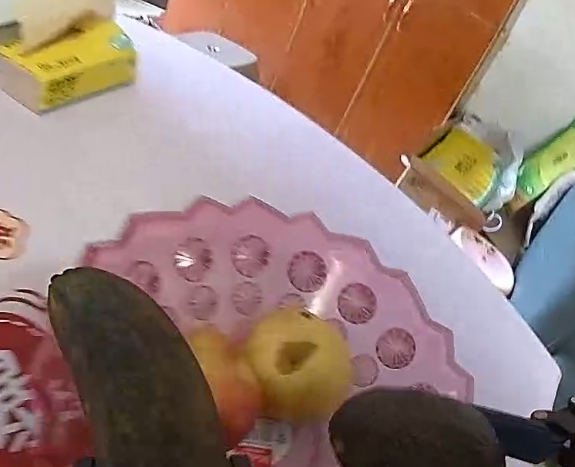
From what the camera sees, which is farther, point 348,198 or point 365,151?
point 365,151

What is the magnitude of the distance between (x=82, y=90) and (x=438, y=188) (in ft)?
4.378

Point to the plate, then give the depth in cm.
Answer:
(311,277), 34.3 cm

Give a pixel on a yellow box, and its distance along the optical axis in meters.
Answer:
(72, 65), 0.431 meters

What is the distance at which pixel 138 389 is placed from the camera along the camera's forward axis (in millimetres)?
98

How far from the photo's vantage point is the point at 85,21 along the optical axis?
454 mm

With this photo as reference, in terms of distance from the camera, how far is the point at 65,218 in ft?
1.139

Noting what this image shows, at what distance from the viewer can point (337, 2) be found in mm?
1722

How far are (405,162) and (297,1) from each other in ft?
2.527

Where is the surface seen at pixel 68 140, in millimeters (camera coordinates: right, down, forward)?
(-201, -97, 416)

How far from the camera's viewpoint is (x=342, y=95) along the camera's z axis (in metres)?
1.900

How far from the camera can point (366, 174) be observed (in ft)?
1.854

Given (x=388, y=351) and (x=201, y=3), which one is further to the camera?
(x=201, y=3)

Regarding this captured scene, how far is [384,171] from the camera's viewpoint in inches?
76.37

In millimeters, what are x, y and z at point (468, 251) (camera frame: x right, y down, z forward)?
(575, 28, 1430)

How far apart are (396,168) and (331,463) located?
1718mm

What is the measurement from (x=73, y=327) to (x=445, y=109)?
1.781m

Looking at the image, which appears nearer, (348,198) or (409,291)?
(409,291)

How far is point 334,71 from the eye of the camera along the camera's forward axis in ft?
6.129
